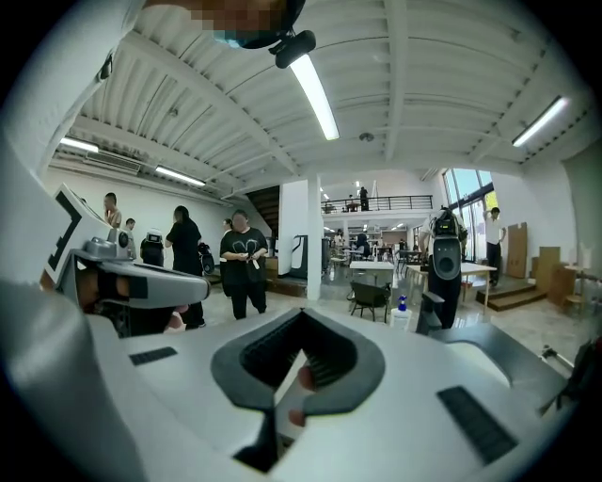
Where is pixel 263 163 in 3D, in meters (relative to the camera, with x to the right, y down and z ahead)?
(-0.915, -1.925, 3.226)

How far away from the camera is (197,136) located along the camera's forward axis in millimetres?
2093

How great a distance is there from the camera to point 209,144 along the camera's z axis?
2.39 meters

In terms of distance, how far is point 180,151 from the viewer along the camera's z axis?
236.4 centimetres

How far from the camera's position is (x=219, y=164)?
3.15 m

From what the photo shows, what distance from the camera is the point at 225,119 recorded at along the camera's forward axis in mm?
1821

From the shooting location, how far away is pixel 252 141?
249.2 centimetres

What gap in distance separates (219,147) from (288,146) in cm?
152.0

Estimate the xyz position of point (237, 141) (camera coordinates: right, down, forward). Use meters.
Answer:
(-1.298, -2.037, 2.438)

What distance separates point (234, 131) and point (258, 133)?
1.749 feet

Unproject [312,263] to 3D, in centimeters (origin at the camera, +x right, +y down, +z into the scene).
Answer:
(23.8, 44.2, 275.4)

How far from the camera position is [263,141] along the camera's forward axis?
7.442ft

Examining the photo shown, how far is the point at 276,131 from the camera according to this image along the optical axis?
7.255 ft

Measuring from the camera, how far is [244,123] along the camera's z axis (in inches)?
71.98

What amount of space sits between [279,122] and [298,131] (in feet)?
1.25
